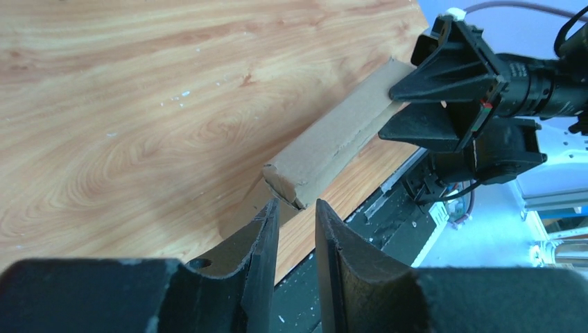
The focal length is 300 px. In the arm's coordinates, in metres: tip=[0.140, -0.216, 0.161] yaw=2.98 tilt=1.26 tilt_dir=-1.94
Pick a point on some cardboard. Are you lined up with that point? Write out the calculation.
Cardboard: at (299, 173)
Spot straight below the gripper: (202, 231)
Offset right in the image: about 0.015 m
Offset up in the image: about 0.024 m
Image right, in the arm's axes = (cos(yaw), sin(yaw)) = (cos(2.98), sin(2.98)) = (-0.987, 0.161)
Image up, in the arm's axes = (-sin(yaw), cos(yaw)) = (-0.161, -0.987)
Move = offset right * image right + offset up * image up = 0.015 * (-0.987, 0.161) + 0.024 * (-0.161, -0.987) = (-0.019, -0.021) m
Target = tip + move = (0.140, -0.216) + (-0.019, -0.021) = (0.121, -0.237) m
Distance to move = sqrt((-0.019)^2 + (-0.021)^2) = 0.028 m
Lined up (within 0.02 m)? 0.028 >= 0.02, so no
